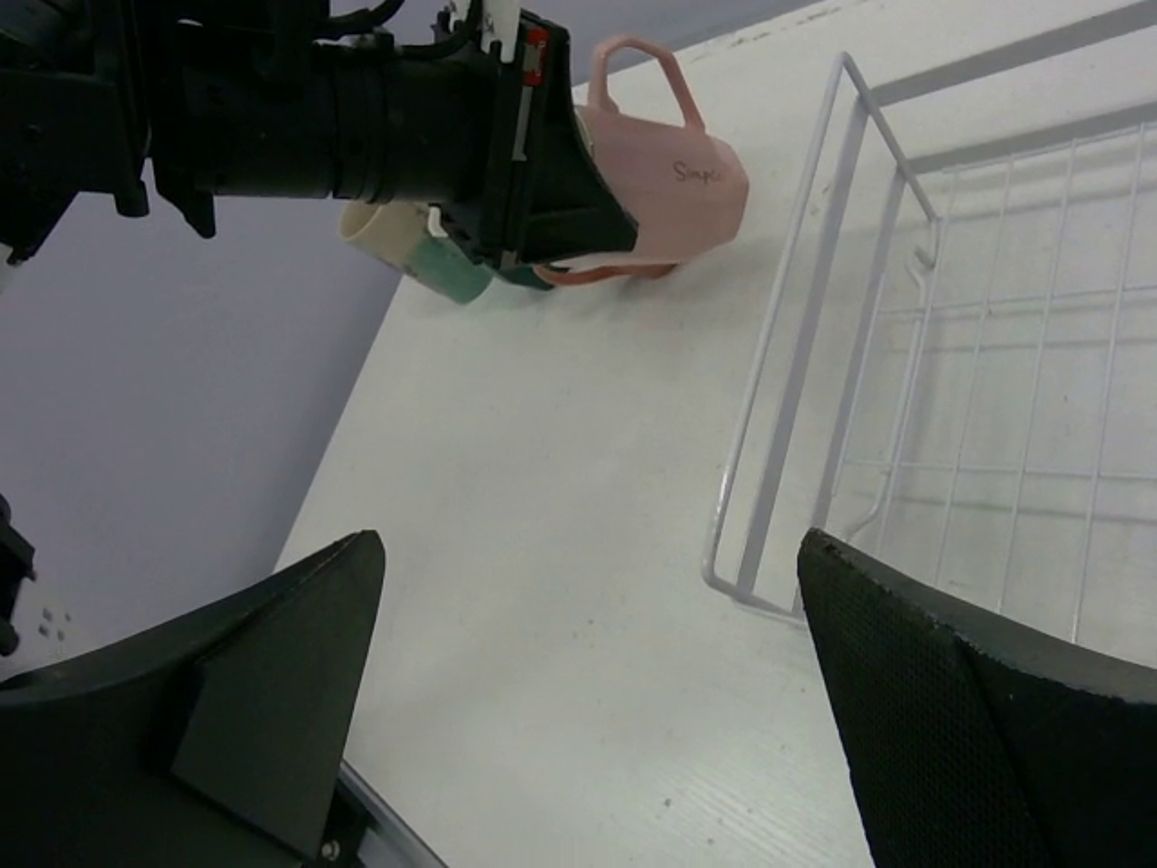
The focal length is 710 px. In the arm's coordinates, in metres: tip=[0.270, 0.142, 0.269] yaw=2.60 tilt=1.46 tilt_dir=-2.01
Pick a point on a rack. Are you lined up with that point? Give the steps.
Rack: at (982, 456)
Going straight down, the gripper lands at: (962, 709)
Offset right in the picture ≈ 0.040 m
Offset up in the picture ≈ 0.114 m
Picture right, in the arm's axes = (cos(yaw), sin(yaw)) = (cos(2.60), sin(2.60)) = (-0.857, 0.516)
Picture up, in the arm's axes = (-sin(yaw), cos(yaw)) = (-0.516, -0.857)
Move = offset right × picture right + offset up × picture up = 0.040 × (-0.857, 0.516) + 0.114 × (-0.516, -0.857) = (-0.093, -0.077) m
Goal = tip + move = (0.270, 0.142) + (-0.093, -0.077) = (0.177, 0.065) m
Distance to move = √((-0.093)² + (-0.077)²) = 0.121 m
Lined up (within 0.02 m)? 0.121 ≥ 0.02, so no
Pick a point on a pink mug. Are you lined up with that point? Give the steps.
Pink mug: at (680, 179)
Going straight down, the gripper lands at: (962, 709)
Offset right in the picture ≈ -0.037 m
Offset up in the picture ≈ 0.253 m
Picture right, in the arm's axes = (cos(yaw), sin(yaw)) = (cos(2.60), sin(2.60)) = (-0.857, 0.516)
Picture up, in the arm's axes = (-sin(yaw), cos(yaw)) = (-0.516, -0.857)
Move = offset right × picture right + offset up × picture up = -0.037 × (-0.857, 0.516) + 0.253 × (-0.516, -0.857) = (-0.099, -0.236) m
Goal = tip + move = (0.270, 0.142) + (-0.099, -0.236) = (0.171, -0.094) m
Distance to move = √((-0.099)² + (-0.236)²) = 0.256 m
Lined up (within 0.02 m)? 0.256 ≥ 0.02, so no
